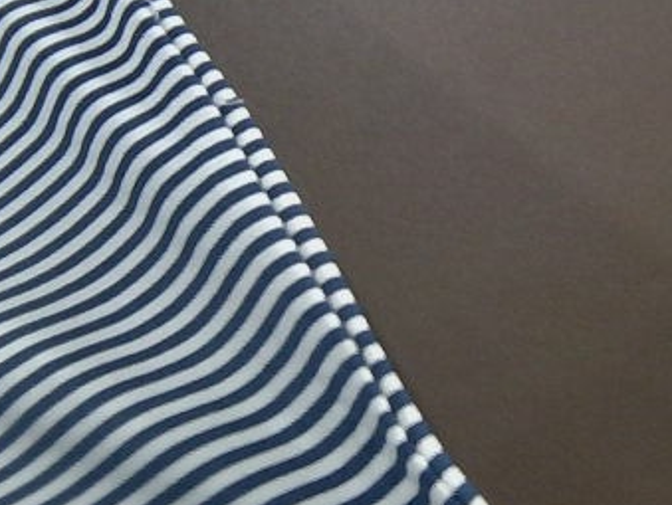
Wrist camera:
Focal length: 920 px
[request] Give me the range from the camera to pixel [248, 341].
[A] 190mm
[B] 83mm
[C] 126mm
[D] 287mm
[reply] [A]
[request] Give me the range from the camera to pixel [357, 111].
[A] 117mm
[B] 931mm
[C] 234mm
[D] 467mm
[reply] [C]
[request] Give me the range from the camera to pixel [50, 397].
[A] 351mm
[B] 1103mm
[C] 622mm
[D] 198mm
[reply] [D]
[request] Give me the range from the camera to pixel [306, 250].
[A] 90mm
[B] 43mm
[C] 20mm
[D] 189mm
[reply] [D]
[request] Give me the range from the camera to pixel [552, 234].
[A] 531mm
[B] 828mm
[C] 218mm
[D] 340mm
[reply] [C]
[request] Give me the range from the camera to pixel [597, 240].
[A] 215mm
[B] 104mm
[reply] [A]
